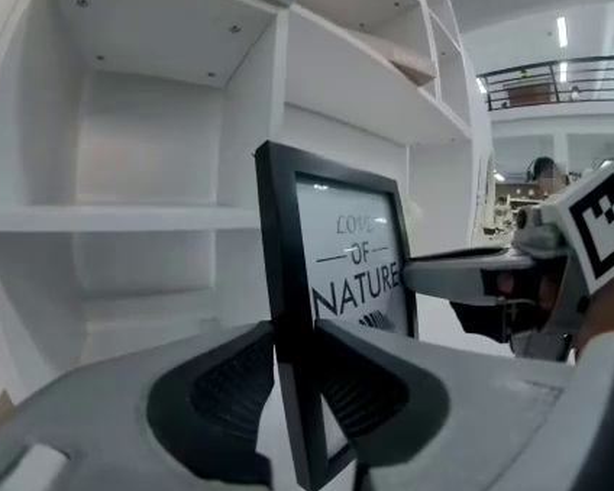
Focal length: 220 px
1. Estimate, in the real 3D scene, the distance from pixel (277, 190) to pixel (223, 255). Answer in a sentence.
In the real scene, pixel (277, 190) and pixel (223, 255) are separated by 30.8 cm, point to point.
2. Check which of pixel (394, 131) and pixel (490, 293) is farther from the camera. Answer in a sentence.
As for pixel (394, 131) and pixel (490, 293), the farther away is pixel (394, 131).
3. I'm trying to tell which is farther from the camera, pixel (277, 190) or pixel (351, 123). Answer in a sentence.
Of pixel (277, 190) and pixel (351, 123), the more remote from the camera is pixel (351, 123).
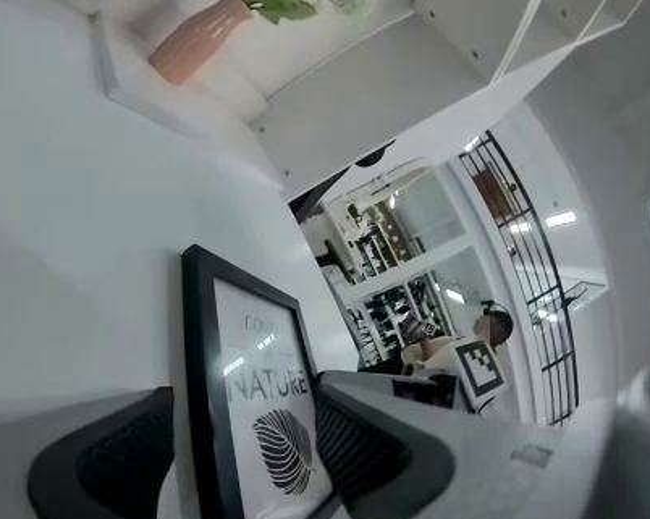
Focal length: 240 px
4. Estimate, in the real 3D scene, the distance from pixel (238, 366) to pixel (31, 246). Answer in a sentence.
In the real scene, pixel (238, 366) and pixel (31, 246) are separated by 13.0 cm, point to point.
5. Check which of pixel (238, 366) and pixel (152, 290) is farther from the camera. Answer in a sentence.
As for pixel (238, 366) and pixel (152, 290), the farther away is pixel (238, 366).
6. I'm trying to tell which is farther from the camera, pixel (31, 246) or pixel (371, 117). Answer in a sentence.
Of pixel (31, 246) and pixel (371, 117), the more remote from the camera is pixel (371, 117).
